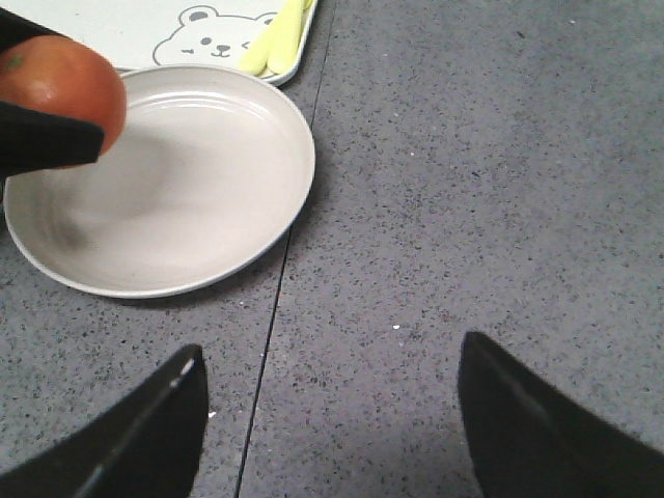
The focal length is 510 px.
Is pixel <587, 76> out past 20 inches from the camera? Write 1 for yes and 0 for no. Answer: 0
Who's closer to the camera, pixel <298, 330> or pixel <403, 478>? Answer: pixel <403, 478>
Let me know whether pixel <237, 315> is farther from the camera than 9 inches. Write 1 for yes and 0 for no. Answer: 1
In this image, is pixel <563, 229> over 6 inches away from the camera? Write 1 for yes and 0 for no. Answer: 1
Estimate how far from the lens pixel <310, 82> is. Report lengths in inches. Answer: 16.1 inches
